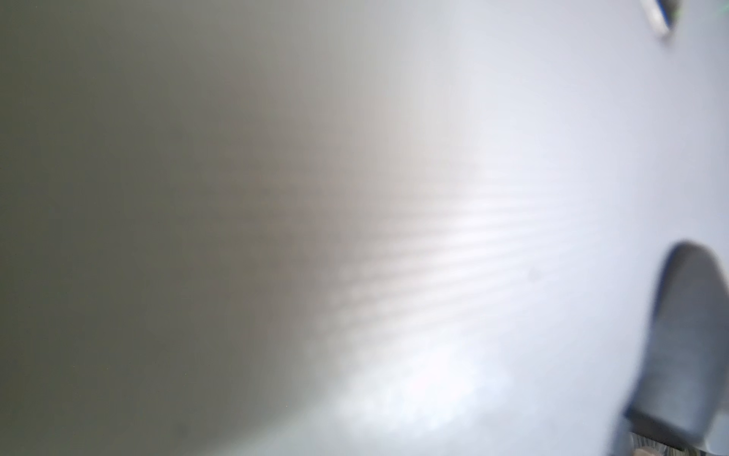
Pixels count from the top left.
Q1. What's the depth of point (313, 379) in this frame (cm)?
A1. 7.1 centimeters.

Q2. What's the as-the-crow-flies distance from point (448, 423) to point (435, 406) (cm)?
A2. 1.1 centimeters.

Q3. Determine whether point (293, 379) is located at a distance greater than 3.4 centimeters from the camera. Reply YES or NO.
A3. YES.

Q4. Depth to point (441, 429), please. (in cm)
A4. 9.9 centimeters.

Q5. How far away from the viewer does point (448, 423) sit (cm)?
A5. 10.1 centimeters.

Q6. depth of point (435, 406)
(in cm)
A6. 9.7 centimeters.

